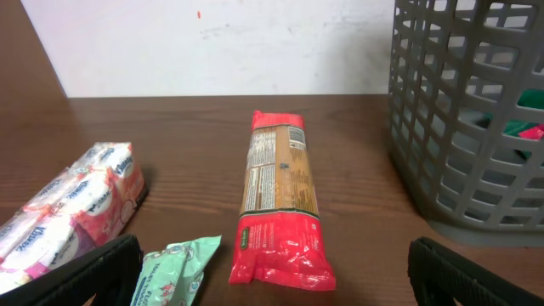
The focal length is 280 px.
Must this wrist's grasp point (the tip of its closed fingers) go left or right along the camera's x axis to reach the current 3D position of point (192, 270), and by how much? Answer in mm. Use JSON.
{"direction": "left", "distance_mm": 66}

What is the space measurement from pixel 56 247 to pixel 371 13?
0.573 metres

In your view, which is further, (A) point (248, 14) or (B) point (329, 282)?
(A) point (248, 14)

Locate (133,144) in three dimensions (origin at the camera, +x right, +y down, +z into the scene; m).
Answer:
(-0.240, -0.016, 0.467)

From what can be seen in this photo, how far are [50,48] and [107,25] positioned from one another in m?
0.149

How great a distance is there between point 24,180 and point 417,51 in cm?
53.6

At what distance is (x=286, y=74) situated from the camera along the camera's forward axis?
1.940 feet

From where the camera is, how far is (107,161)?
29.9 cm

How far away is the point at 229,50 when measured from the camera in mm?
569

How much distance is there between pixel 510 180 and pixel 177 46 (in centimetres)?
57.8

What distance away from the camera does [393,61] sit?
34.7 centimetres

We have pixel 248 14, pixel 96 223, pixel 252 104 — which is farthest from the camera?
pixel 252 104

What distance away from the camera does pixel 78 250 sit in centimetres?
24.2

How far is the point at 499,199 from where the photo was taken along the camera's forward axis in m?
0.231

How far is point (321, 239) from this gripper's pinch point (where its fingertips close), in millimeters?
185

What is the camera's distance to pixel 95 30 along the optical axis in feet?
1.830

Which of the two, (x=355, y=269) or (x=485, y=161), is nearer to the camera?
(x=485, y=161)

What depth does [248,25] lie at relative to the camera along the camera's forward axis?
53.8 centimetres

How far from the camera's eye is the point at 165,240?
29.7 centimetres

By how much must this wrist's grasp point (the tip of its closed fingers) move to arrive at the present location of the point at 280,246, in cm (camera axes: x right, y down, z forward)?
(0.6, 5.1, 15.3)

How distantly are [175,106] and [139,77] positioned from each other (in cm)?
11.6

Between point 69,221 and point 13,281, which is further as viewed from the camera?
point 69,221

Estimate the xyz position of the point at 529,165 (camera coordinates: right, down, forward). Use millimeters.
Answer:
(184, 9, 196)

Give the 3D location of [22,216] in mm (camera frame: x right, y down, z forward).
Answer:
(-225, 56, 244)

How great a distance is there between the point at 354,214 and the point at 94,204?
272 millimetres

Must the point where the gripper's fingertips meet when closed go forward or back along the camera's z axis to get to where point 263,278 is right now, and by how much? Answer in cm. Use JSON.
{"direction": "forward", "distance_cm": 15.4}

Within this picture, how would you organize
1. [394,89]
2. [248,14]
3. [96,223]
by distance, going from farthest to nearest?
[248,14]
[394,89]
[96,223]
